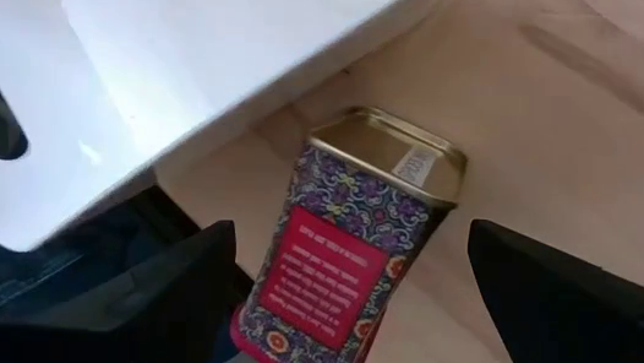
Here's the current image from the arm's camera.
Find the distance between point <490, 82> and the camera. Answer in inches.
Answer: 6 in.
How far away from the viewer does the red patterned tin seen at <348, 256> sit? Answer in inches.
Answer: Around 4 in.
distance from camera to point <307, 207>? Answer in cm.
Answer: Somewhere near 11 cm.
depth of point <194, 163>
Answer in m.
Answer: 0.21 m, roughly.
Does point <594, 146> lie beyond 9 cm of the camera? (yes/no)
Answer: Yes.
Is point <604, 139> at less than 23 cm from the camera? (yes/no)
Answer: Yes.
